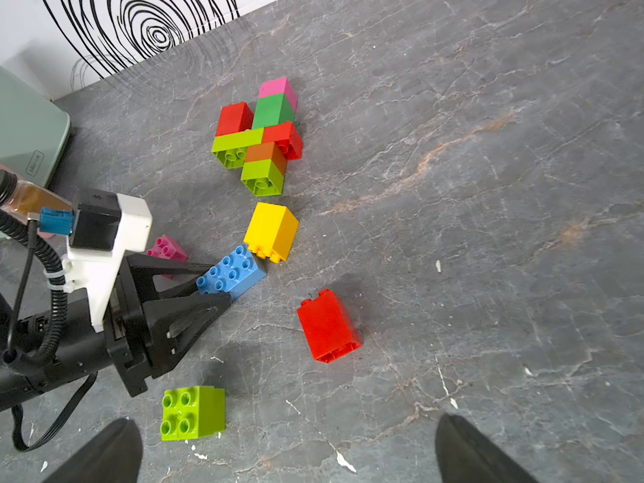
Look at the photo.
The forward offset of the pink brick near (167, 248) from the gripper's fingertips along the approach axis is 24.6 cm.
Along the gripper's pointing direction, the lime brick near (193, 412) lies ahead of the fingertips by 9.0 cm.
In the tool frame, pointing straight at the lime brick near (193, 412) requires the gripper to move down.
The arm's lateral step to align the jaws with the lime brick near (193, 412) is 6.8 cm to the left.
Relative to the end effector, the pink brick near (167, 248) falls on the left.
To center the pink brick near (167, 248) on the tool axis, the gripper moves 13.3 cm to the left and 6.4 cm down.
